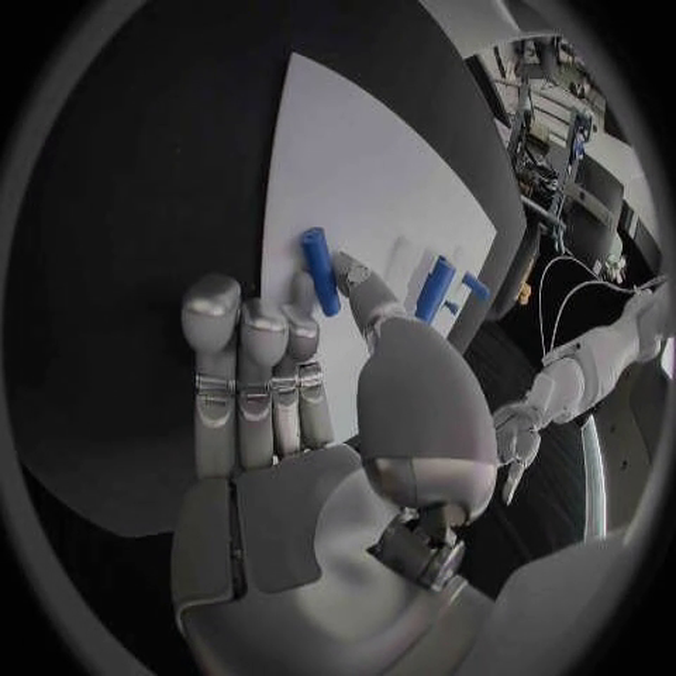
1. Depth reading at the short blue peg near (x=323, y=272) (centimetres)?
11.5 centimetres.
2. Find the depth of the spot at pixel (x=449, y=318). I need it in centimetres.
31.5 centimetres.
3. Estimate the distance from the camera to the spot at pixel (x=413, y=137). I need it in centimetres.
10.0 centimetres.
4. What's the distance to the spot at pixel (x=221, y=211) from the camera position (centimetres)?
8.2 centimetres.
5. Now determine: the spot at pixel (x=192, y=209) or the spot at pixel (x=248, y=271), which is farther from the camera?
The spot at pixel (x=248, y=271).
